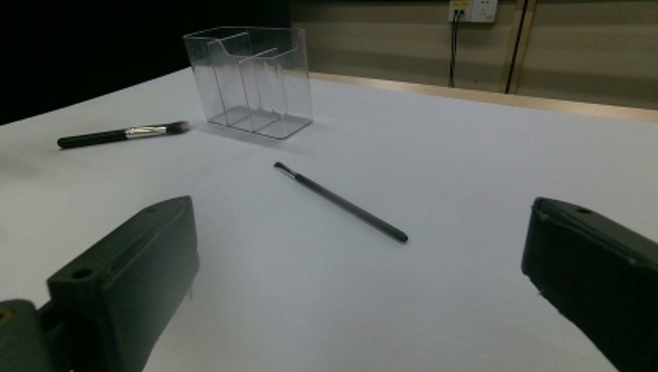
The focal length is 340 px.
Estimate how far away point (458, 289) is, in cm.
18.3
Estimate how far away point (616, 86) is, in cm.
115.2
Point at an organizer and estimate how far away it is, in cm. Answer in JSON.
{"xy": [247, 59], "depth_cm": 32.1}
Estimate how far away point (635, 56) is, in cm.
109.2
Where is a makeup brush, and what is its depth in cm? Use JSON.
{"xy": [160, 129], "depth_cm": 38.9}
